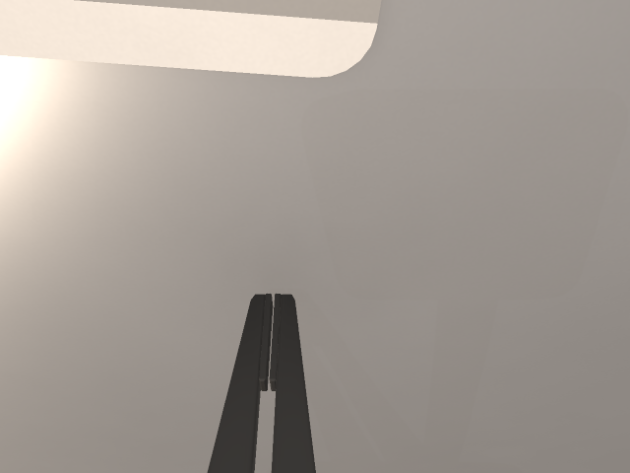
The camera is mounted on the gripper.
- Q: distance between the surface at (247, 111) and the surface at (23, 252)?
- 6.8 centimeters
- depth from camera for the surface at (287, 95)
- 8.8 centimeters
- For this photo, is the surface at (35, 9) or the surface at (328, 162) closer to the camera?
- the surface at (35, 9)
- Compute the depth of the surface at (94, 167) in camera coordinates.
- 10.1 centimeters
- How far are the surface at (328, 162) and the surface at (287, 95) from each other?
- 1.6 centimeters
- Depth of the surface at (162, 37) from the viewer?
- 7.9 centimeters
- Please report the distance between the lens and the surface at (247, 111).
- 9.1 centimeters
